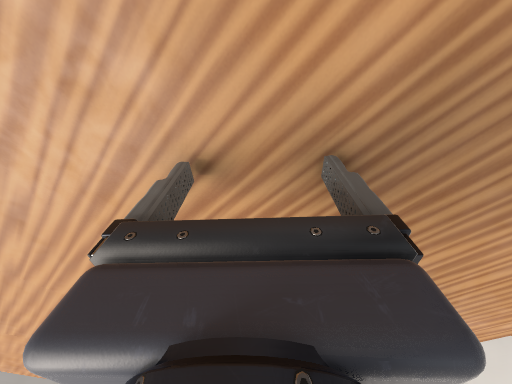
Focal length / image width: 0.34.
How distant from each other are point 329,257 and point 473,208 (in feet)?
0.78

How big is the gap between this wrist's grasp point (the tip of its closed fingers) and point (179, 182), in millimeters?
62

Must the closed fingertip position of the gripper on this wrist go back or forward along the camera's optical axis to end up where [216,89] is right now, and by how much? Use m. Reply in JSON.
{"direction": "back", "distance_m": 0.026}

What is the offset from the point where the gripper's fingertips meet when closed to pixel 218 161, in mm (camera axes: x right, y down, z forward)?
(-33, -8, 7)

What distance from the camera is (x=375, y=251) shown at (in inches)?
2.46

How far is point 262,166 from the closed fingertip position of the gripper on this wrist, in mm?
11

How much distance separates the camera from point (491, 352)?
1.896 ft

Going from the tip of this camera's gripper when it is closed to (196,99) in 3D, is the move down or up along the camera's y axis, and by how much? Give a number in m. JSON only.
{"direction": "up", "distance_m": 0.049}

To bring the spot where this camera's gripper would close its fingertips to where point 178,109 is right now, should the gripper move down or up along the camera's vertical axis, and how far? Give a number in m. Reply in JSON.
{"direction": "up", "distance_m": 0.043}

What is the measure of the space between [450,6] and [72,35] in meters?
0.23

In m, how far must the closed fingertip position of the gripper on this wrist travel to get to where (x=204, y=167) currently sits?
0.05

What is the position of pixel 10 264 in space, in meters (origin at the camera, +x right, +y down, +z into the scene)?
(-0.343, 0.101, 0.267)

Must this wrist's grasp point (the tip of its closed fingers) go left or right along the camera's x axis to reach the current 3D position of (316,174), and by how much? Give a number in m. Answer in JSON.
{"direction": "right", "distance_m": 0.055}

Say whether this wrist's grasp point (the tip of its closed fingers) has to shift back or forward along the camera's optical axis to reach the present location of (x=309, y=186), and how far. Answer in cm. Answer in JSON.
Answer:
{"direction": "forward", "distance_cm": 2.0}

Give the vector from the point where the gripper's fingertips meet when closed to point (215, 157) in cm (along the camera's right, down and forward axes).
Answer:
(-3.6, -1.1, 0.5)

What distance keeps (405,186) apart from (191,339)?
212 millimetres

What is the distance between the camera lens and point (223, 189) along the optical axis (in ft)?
0.61

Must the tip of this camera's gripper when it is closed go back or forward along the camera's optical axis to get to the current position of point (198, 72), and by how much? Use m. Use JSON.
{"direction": "back", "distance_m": 0.031}

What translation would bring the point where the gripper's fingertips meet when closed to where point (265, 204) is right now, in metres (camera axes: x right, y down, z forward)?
(0.010, 0.032, 0.034)

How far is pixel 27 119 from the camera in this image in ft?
0.50
